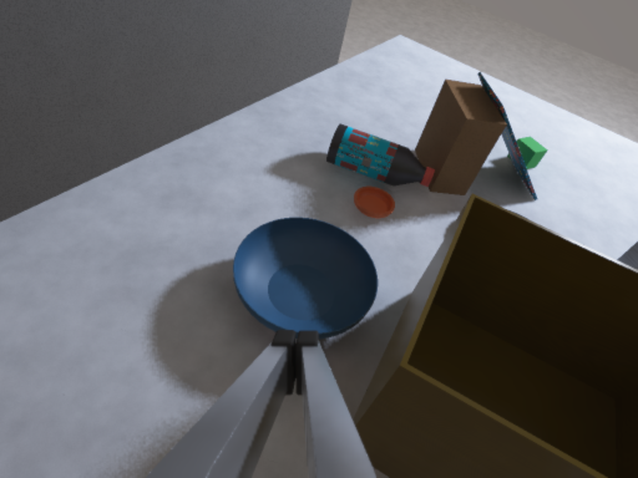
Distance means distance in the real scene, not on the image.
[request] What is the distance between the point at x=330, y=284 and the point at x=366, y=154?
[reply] 9.3 inches
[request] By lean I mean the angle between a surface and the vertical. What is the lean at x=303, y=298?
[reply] 90°
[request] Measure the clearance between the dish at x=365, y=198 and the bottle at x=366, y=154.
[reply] 0.7 inches
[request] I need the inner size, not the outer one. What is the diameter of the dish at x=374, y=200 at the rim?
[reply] 2.2 inches
